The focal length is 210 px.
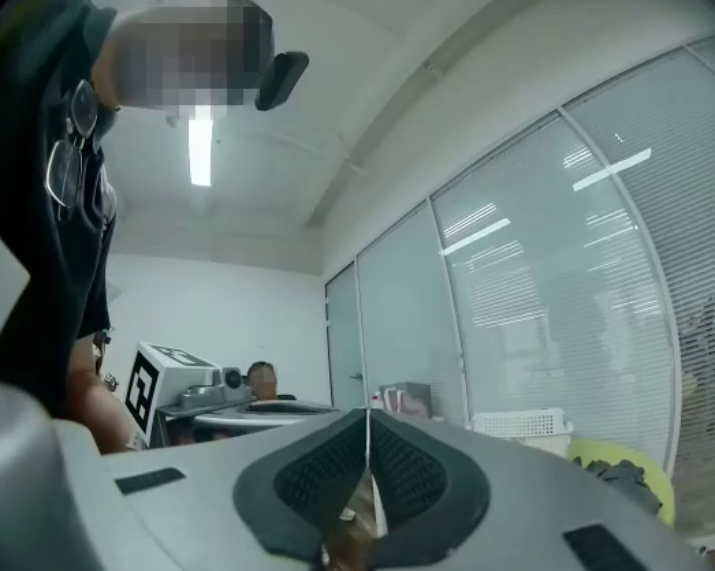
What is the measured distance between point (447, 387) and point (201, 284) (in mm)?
2798

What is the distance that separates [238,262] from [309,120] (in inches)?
73.86

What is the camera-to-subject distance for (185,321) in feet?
6.573

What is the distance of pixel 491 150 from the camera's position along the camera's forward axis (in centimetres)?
106.7

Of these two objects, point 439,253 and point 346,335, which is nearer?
point 439,253

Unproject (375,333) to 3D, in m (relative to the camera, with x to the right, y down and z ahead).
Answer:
(0.164, 0.450, 1.871)

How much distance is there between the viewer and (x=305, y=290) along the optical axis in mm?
2866

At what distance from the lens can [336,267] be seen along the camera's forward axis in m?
2.706

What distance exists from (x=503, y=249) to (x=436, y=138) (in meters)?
1.147

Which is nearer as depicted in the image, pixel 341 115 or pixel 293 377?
pixel 341 115

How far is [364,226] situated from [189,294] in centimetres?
222.0

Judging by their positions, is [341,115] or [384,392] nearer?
[384,392]

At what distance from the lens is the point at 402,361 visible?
152.7 cm

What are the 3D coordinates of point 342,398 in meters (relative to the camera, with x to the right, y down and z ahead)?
(-0.191, 1.345, 2.255)

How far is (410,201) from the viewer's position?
168.2 centimetres

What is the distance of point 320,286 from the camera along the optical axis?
3001 millimetres

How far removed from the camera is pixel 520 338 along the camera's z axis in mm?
855

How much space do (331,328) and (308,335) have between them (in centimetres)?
32.5

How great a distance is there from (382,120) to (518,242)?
196.9 centimetres

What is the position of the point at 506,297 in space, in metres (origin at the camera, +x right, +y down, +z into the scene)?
(0.796, 0.049, 0.954)

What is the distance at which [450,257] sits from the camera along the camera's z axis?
51.15 inches

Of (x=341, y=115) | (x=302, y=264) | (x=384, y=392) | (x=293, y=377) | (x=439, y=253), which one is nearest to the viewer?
(x=384, y=392)

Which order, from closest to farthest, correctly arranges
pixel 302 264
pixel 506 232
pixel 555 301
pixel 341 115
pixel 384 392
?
pixel 555 301 → pixel 506 232 → pixel 384 392 → pixel 341 115 → pixel 302 264
